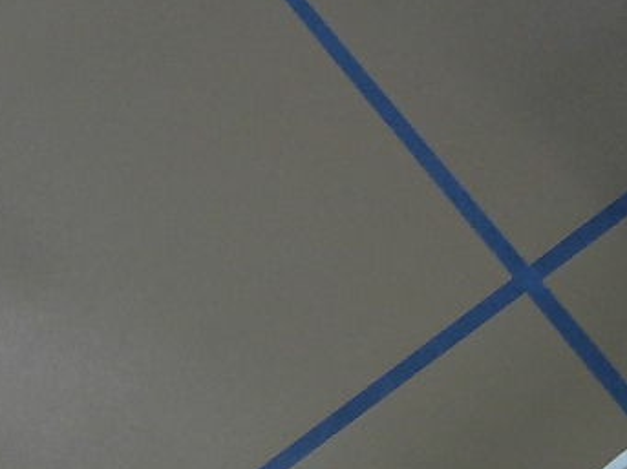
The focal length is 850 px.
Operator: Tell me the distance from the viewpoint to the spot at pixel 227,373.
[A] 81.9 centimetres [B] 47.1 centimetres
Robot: B
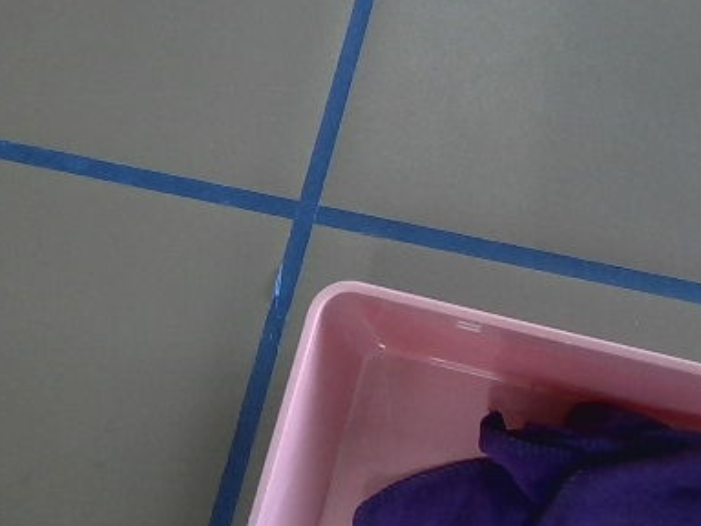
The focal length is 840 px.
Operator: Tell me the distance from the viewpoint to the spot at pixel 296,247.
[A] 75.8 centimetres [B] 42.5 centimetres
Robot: B
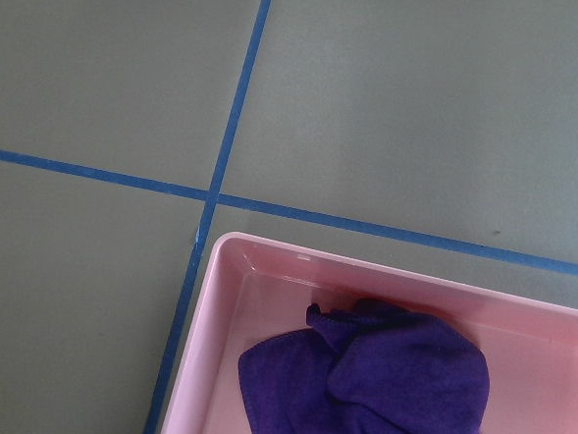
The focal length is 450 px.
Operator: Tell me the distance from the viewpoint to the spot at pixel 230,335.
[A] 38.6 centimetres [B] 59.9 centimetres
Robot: A
